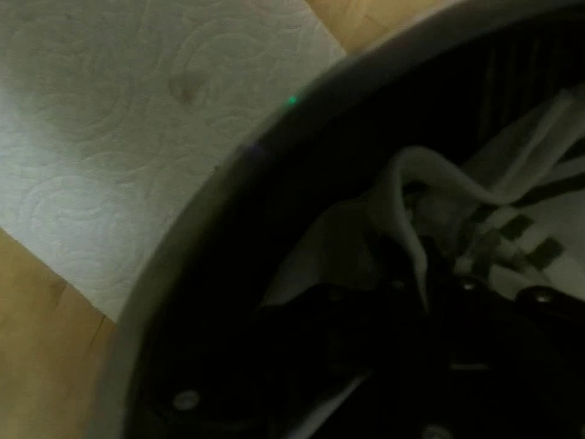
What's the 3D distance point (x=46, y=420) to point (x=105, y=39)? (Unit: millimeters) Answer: 206 millimeters.
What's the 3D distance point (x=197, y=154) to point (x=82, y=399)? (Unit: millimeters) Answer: 153 millimeters.
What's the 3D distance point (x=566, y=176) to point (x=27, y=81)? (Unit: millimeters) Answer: 232 millimeters.
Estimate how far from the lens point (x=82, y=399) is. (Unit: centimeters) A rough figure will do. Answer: 25 centimeters.
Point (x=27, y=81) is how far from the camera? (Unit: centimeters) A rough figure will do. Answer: 21 centimeters.
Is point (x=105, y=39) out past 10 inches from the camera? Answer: No.
